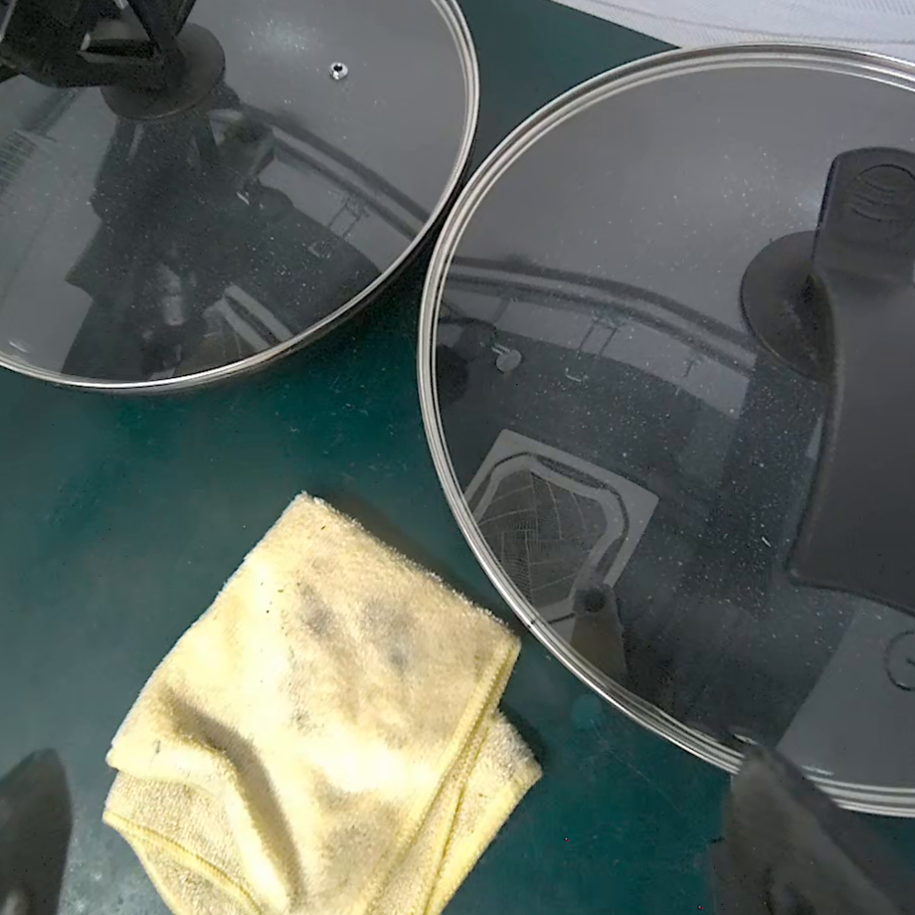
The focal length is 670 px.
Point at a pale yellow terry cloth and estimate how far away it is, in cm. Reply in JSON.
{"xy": [325, 767], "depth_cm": 29.5}
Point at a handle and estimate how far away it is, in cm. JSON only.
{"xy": [889, 543], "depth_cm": 15.7}
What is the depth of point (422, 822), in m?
0.285
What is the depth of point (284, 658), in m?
0.315
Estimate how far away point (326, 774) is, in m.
0.294
